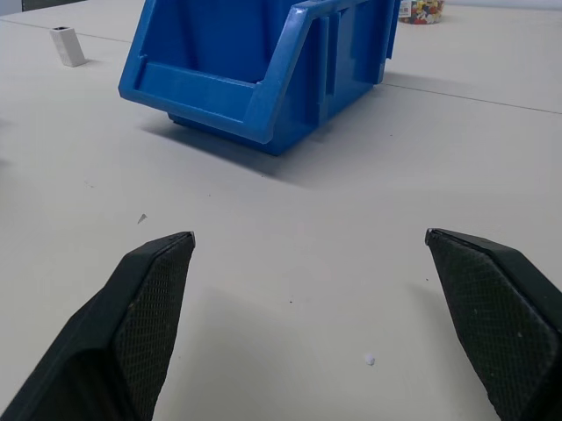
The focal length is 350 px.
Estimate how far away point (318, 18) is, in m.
0.176
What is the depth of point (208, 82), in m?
0.188
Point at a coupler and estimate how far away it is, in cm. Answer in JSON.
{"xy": [68, 45], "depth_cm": 34.8}
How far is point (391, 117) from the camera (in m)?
0.244
